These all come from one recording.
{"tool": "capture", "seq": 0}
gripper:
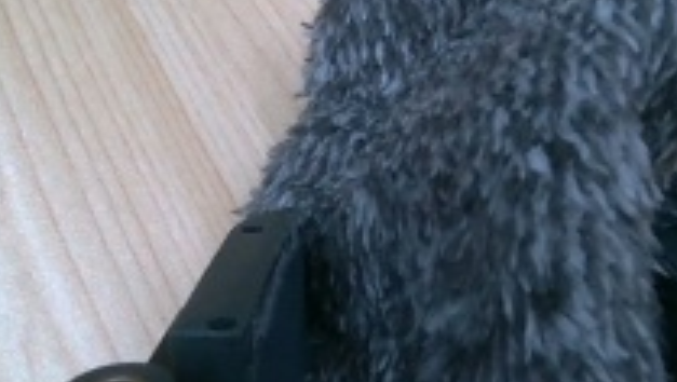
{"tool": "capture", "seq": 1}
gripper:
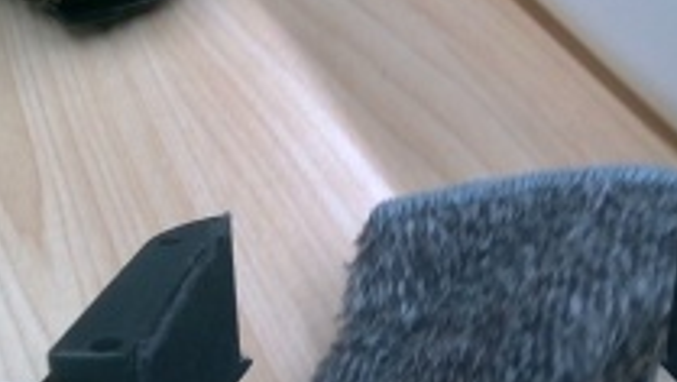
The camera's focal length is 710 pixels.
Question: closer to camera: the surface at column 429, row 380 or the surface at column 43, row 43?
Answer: That's the surface at column 429, row 380.

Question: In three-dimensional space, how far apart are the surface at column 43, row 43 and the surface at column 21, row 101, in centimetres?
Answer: It comes to 2.5 centimetres.

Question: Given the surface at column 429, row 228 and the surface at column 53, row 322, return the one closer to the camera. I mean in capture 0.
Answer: The surface at column 429, row 228 is closest.

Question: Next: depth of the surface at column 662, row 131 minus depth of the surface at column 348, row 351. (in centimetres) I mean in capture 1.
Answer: 6.3 centimetres behind.

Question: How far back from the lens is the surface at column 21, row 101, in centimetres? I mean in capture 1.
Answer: The depth is 21.4 centimetres.

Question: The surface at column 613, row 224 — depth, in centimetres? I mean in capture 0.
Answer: Its depth is about 7.0 centimetres.

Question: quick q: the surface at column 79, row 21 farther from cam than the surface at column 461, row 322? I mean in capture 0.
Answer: yes

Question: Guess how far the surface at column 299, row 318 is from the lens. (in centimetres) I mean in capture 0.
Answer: Somewhere near 8.8 centimetres.

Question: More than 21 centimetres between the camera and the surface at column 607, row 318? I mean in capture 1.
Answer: no

